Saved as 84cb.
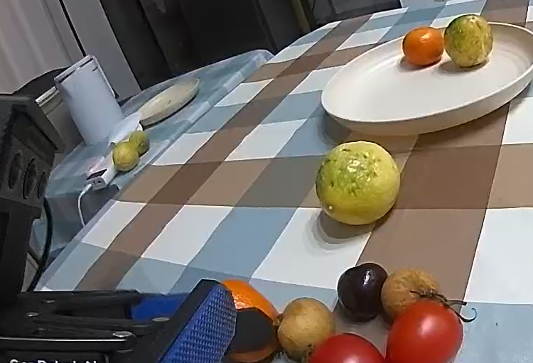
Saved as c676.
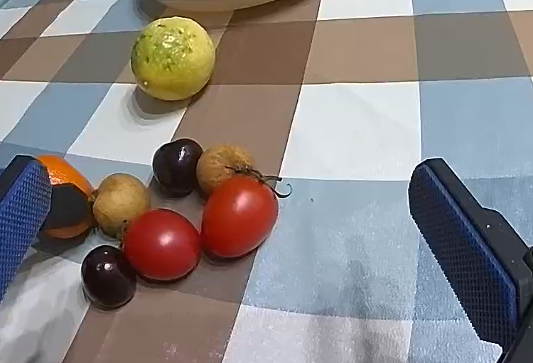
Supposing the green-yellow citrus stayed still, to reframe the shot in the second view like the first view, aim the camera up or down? up
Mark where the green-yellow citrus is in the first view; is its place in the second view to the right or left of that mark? left
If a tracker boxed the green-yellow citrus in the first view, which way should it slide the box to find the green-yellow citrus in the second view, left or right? left
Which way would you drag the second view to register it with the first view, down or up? down
